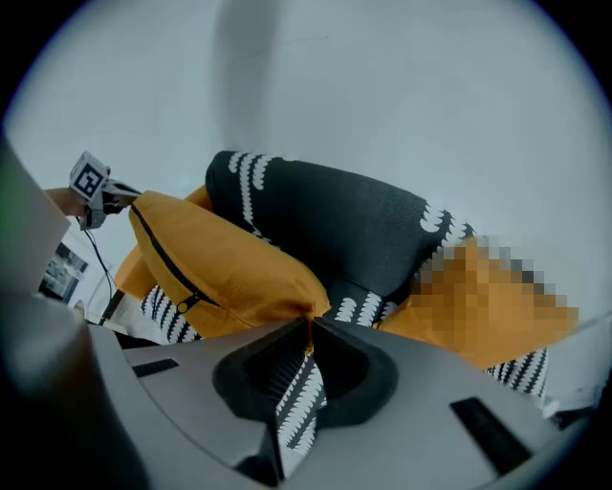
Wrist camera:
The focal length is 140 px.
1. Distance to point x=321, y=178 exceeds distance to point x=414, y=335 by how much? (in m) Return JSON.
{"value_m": 0.116}
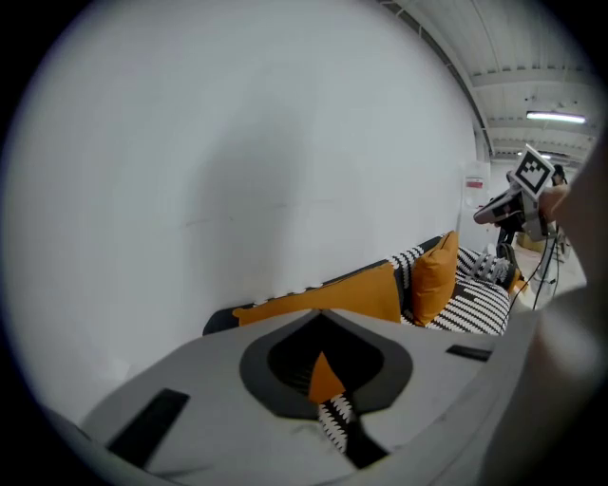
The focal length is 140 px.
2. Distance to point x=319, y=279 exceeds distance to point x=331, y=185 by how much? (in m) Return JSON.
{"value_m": 0.069}
